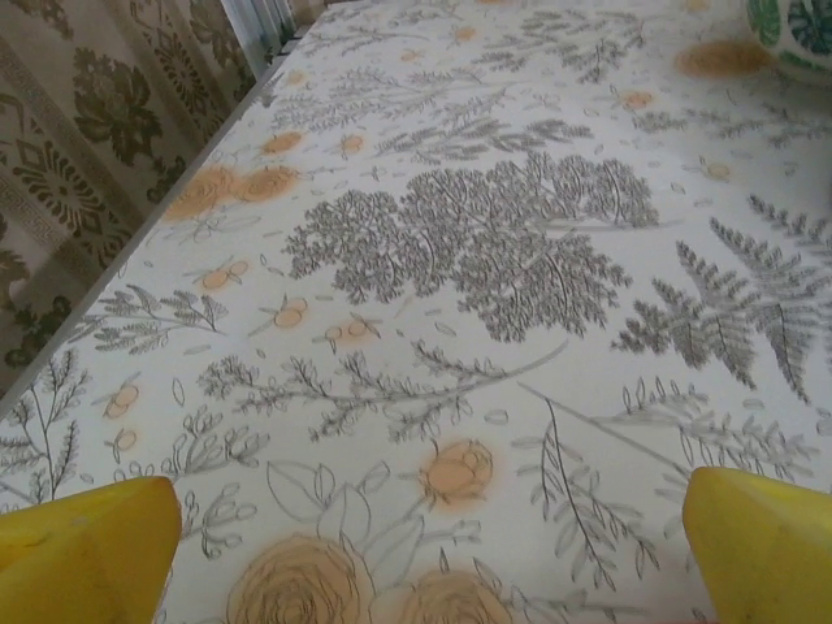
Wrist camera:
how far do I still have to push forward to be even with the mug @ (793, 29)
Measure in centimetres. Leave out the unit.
16.4
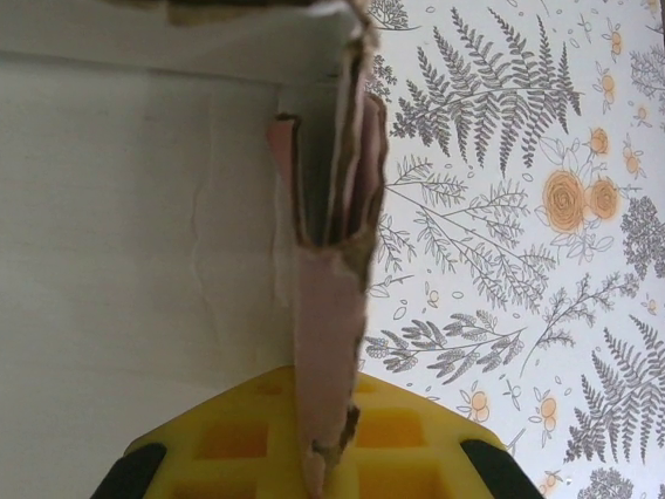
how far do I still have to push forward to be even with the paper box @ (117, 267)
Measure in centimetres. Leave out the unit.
3.9
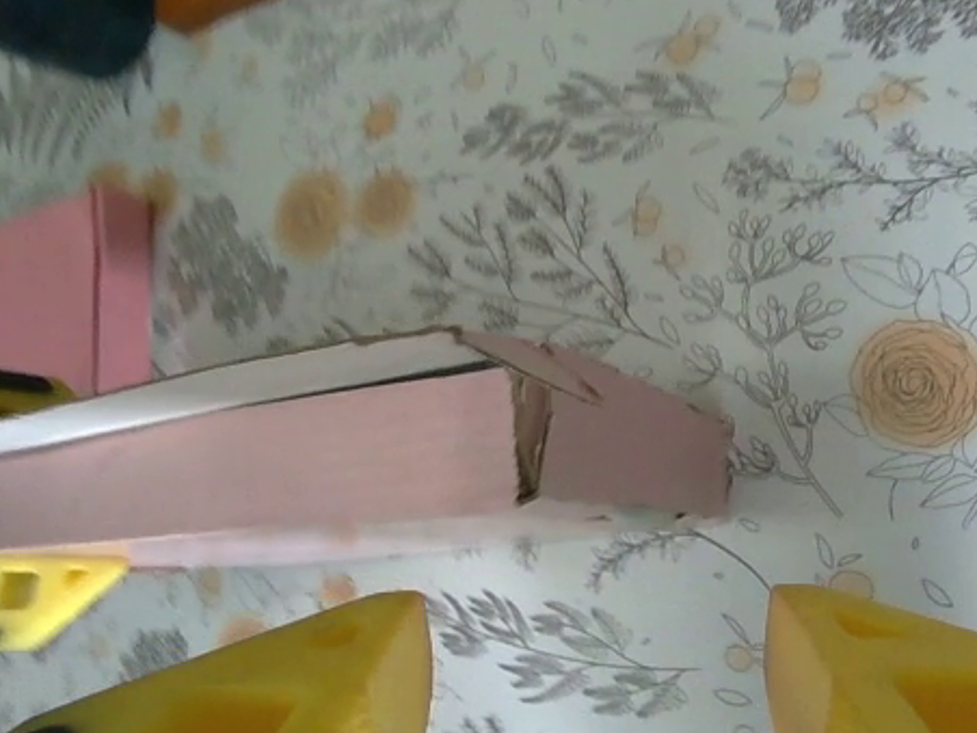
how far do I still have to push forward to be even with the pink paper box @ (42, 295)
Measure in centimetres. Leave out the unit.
29.9
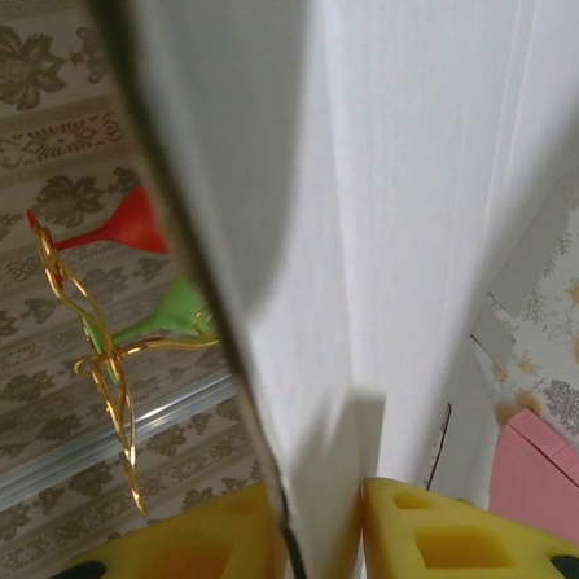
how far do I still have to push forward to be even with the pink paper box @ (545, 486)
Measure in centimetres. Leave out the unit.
27.7
